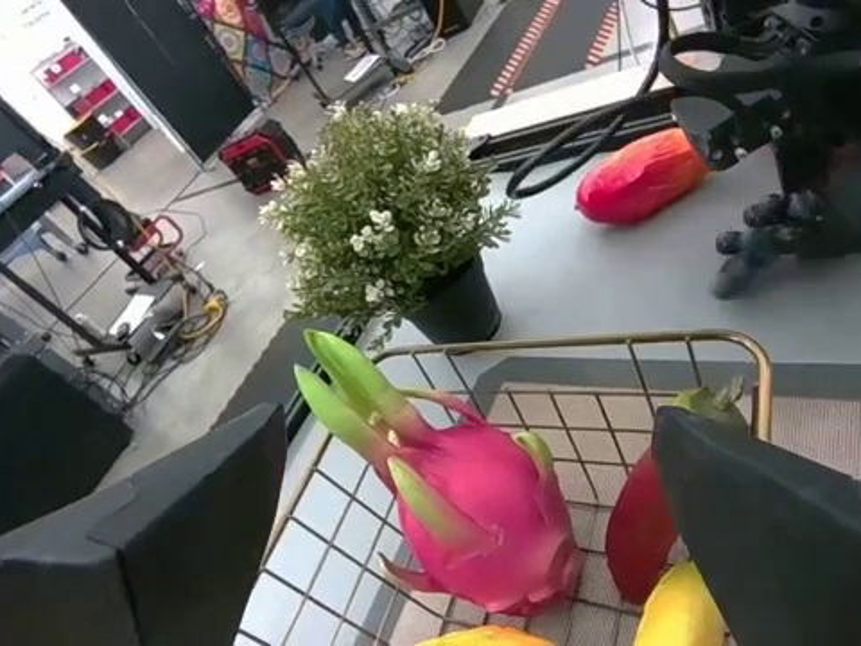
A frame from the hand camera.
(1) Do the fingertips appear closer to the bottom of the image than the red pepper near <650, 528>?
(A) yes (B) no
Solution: (B)
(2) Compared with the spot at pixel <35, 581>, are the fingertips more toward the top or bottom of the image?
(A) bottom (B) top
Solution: (B)
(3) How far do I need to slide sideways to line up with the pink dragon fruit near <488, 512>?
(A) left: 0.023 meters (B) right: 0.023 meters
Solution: (B)
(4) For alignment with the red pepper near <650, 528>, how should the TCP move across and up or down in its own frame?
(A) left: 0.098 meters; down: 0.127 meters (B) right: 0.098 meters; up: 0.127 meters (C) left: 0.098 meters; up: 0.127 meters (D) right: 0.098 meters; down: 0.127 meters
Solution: (D)
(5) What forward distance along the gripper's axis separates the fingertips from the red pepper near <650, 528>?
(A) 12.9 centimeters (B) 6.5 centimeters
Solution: (A)
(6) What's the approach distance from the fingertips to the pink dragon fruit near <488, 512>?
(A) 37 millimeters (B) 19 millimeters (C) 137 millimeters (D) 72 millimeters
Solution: (C)
